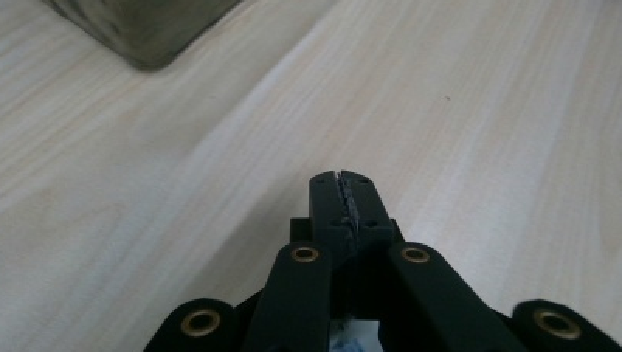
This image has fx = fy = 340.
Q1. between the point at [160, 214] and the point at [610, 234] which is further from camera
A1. the point at [610, 234]

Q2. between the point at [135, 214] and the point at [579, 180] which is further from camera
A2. the point at [579, 180]

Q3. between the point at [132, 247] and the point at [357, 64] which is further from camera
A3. the point at [357, 64]

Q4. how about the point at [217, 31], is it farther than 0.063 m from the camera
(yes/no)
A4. yes

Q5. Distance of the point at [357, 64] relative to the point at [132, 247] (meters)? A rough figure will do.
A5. 0.12 m

